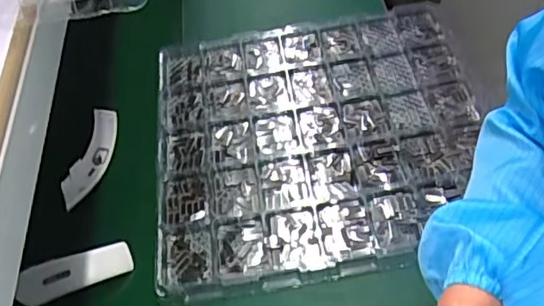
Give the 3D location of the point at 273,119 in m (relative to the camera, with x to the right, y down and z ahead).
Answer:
(0.003, -0.053, 0.942)

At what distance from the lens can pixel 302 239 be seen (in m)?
0.792

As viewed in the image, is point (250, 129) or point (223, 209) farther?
point (250, 129)

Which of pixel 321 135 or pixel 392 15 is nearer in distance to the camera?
pixel 321 135

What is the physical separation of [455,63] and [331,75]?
0.211m

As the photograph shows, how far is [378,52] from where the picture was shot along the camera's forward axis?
101.2cm

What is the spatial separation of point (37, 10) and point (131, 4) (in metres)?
0.066

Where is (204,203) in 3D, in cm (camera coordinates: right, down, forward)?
(-9.7, 7.2, 84.8)

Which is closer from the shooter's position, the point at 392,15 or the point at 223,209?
the point at 223,209

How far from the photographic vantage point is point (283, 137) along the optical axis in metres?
0.912

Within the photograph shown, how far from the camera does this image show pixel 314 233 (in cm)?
79.1

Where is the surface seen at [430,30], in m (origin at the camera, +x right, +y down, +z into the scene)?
(0.282, -0.218, 1.024)

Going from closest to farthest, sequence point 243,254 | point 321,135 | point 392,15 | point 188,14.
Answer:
point 243,254 < point 321,135 < point 392,15 < point 188,14

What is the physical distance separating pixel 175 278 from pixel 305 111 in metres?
0.335

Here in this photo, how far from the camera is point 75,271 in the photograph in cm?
79.1

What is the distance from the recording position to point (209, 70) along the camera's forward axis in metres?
1.048

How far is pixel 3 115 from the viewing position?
376mm

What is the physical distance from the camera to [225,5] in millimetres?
1460

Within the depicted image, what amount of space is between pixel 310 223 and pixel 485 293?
1.462ft

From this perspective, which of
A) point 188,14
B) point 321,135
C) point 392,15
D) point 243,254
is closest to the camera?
point 243,254

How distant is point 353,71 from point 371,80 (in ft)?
0.121

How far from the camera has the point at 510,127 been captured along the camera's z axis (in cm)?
42.8

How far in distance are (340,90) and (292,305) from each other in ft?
1.235
